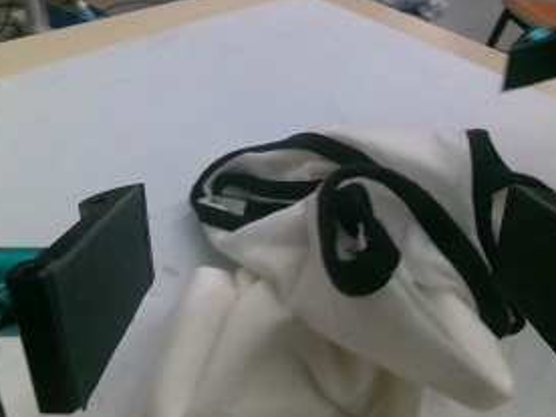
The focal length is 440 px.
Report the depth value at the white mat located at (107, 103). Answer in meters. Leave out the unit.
0.307
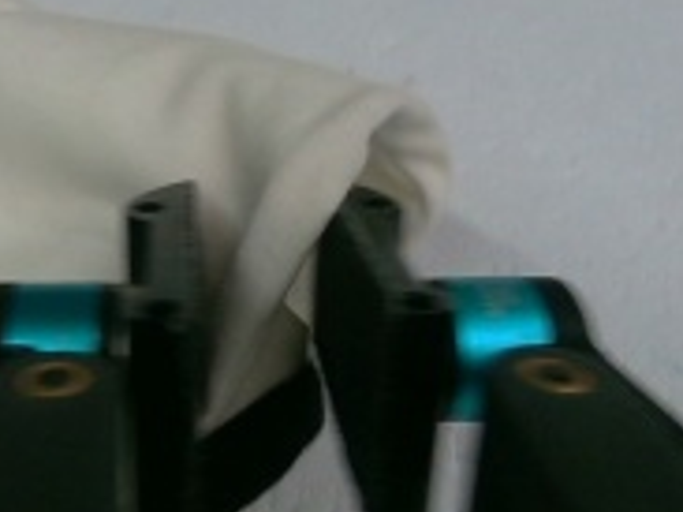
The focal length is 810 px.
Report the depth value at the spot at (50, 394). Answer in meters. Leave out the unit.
0.066
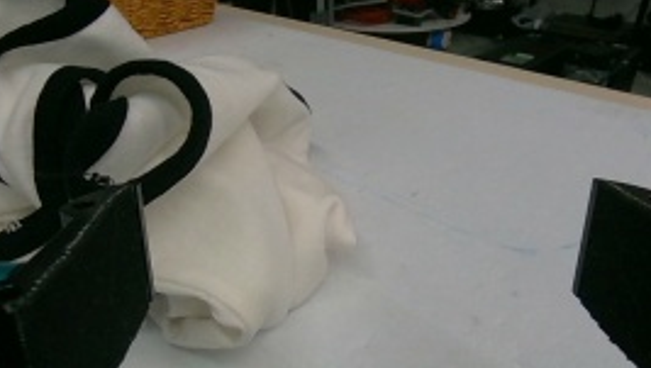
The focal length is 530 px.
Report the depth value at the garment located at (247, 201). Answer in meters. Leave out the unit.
0.176
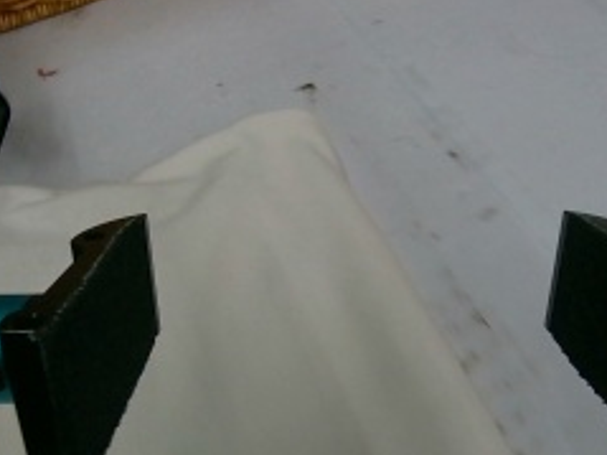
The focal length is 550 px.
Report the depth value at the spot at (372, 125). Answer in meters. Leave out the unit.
0.245
